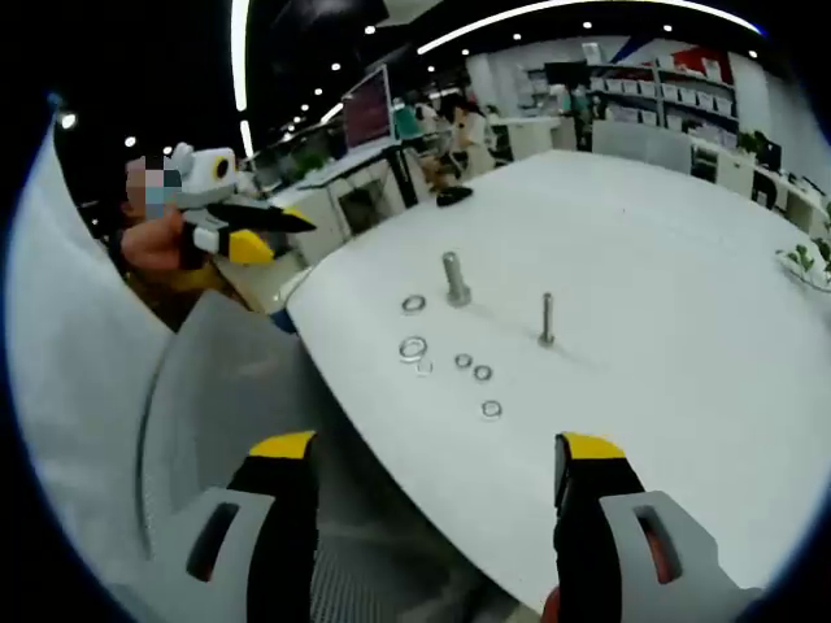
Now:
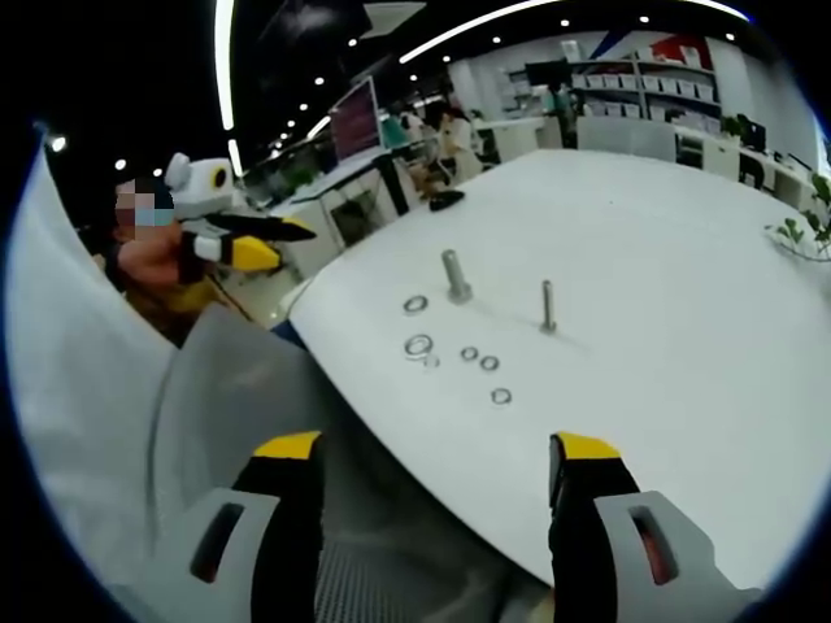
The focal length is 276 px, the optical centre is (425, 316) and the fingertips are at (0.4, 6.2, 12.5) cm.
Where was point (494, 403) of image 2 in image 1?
[485, 416]
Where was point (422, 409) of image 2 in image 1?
[412, 416]
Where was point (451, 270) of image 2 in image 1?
[450, 273]
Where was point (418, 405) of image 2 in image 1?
[409, 411]
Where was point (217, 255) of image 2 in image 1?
[215, 247]
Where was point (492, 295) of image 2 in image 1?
[493, 299]
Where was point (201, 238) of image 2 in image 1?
[201, 229]
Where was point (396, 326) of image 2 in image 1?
[392, 325]
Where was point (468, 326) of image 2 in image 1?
[464, 331]
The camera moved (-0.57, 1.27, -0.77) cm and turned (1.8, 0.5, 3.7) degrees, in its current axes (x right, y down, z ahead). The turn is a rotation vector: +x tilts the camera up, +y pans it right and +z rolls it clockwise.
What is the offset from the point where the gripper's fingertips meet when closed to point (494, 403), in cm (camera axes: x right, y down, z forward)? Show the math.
Match in image 1: (485, 416)
Lens distortion: small
With the camera's turn undone = (485, 416) rotated by (-1.8, -0.5, -3.7) degrees = (490, 422)
Disparity in y = 422 - 403 = 19 px
Pixels from centre = 422 - 316 = 106 px
Depth = (focal length * move down - pixels from centre * move ahead) / disparity = (276 * 1.27 - 106 * (-0.77)) / 19 = (350.52 - (-81.62)) / 19 = 432.14 / 19 = 22.7 cm
Right of the camera: about 6.1 cm
Down from the camera: about 7.7 cm
From the fingertips = (right, down, depth) - fingertips = (6.1, 7.7, 22.7) - (0.4, 6.2, 12.5) = (5.7, 1.5, 10.2) cm
Between the fingers? no
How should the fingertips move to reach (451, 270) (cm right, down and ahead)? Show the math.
Match in image 1: (450, 273)
Lens distortion: small
With the camera's turn undone = (450, 273) rotated by (-1.8, -0.5, -3.7) degrees = (445, 280)
Disparity in y = 280 - 270 = 10 px
Pixels from centre = 280 - 316 = -36 px
Depth = (focal length * move down - pixels from centre * move ahead) / disparity = (276 * 1.27 - (-36) * (-0.77)) / 10 = (350.52 - 27.72) / 10 = 322.8 / 10 = 32.3 cm
Right of the camera = (x - centre x) * depth / focal length = (451 - 425) * 32.3 / 276 = 3.0 cm
Down from the camera = (y - centre y) * depth / focal length = (270 - 316) * 32.3 / 276 = -5.4 cm
From the fingertips = (right, down, depth) - fingertips = (3.0, -5.4, 32.3) - (0.4, 6.2, 12.5) = (2.6, -11.6, 19.8) cm
Between the fingers? no
